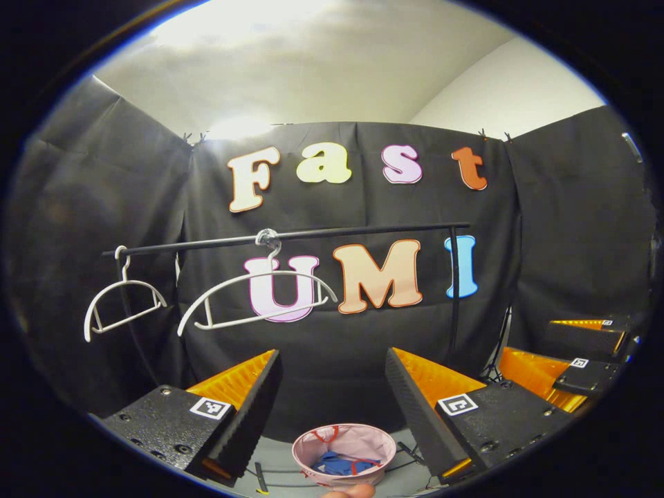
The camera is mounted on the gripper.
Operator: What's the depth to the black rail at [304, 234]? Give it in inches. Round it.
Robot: It's 16 in away.
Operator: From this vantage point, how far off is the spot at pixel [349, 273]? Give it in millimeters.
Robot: Looks like 805 mm.
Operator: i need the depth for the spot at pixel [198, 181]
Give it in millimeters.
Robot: Around 874 mm.
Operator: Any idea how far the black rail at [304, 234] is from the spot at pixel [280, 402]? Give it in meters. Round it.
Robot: I get 0.91 m.
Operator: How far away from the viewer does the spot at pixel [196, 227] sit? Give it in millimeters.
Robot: Depth: 841 mm.
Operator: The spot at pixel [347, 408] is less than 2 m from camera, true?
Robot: Yes
